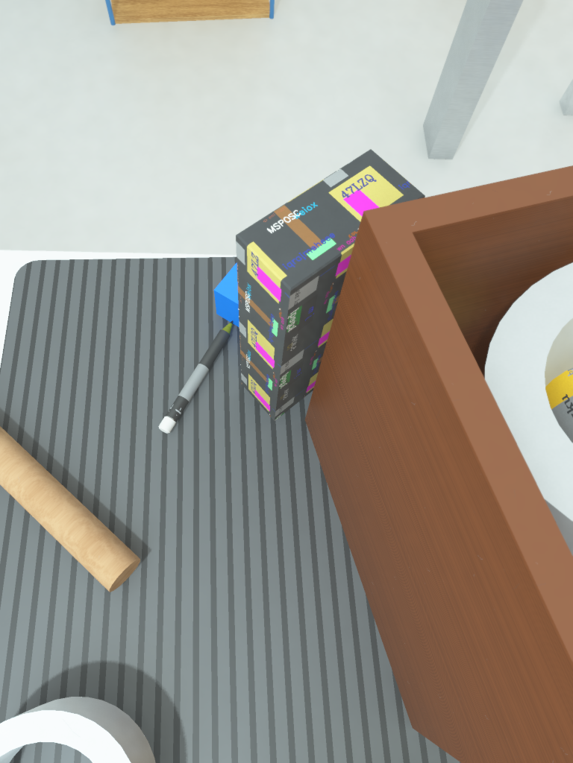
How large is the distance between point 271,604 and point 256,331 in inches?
6.80

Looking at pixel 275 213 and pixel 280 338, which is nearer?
pixel 275 213

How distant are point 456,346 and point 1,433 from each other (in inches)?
11.97

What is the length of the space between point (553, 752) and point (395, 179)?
22.9 centimetres

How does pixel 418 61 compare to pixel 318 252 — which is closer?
pixel 318 252

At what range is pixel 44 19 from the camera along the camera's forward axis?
5.645 feet

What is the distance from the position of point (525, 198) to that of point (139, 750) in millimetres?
321

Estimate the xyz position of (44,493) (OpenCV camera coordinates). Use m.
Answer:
(-0.149, 0.069, 0.332)

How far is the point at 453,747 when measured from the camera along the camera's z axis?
0.249m

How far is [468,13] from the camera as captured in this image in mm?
1286

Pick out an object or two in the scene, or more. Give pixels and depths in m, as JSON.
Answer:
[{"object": "pen", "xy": [195, 379], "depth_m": 0.386}]

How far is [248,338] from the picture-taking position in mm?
316

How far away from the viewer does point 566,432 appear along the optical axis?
0.811 feet

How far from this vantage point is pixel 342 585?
345 millimetres

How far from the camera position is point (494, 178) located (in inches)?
61.74

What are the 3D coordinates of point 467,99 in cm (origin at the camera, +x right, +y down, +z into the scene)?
(46.9, -73.3, 139.7)

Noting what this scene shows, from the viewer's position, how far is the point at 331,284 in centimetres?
25.8

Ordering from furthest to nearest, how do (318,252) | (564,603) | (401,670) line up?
(401,670)
(318,252)
(564,603)
